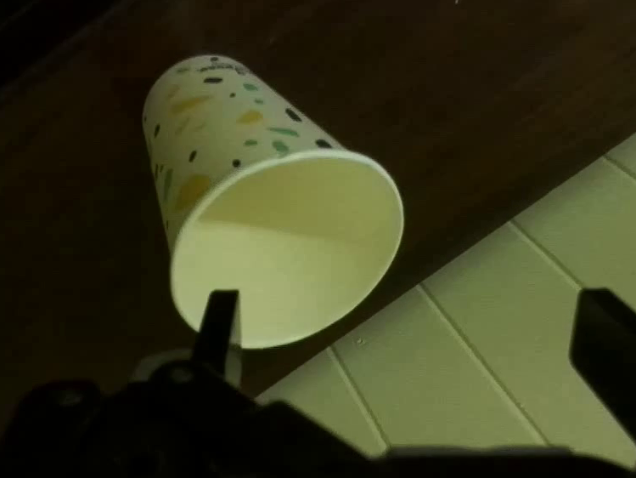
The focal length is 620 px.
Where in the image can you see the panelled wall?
[597,286]

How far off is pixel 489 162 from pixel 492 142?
0.048 feet

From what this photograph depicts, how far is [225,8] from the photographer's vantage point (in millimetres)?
268

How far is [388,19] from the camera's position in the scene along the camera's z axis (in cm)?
30.7

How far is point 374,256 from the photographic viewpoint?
0.805 ft

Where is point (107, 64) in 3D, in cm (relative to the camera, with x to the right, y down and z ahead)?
(-8.9, -7.4, 26.0)

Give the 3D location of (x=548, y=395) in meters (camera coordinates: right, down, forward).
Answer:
(0.140, 0.095, 0.385)

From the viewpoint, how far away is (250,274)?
10.06 inches

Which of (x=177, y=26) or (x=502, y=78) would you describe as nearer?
(x=177, y=26)

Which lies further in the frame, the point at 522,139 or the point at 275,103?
the point at 522,139

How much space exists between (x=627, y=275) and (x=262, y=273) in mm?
264

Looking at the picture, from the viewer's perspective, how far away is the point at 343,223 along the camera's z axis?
0.815 feet

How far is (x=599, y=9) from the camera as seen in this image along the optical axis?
1.198ft

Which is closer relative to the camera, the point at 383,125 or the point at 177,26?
the point at 177,26

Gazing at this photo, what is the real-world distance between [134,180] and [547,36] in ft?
0.798

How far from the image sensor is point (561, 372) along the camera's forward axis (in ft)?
1.277

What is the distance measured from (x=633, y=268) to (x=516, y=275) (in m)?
0.071

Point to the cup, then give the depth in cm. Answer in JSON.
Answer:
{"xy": [198, 124], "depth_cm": 22.4}

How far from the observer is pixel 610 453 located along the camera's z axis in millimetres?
356
